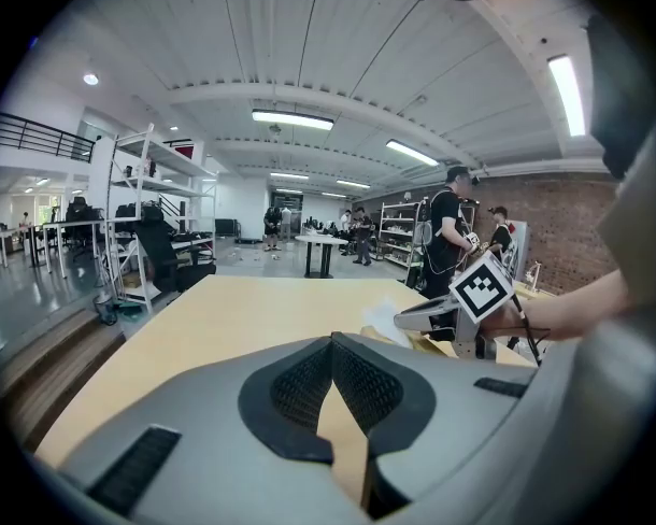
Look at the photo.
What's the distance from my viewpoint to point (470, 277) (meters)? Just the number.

0.177

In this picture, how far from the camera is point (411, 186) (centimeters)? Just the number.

459.0

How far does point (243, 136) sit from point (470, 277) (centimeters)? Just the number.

425.9

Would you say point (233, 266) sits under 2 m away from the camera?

no

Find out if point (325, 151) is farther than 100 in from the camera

yes

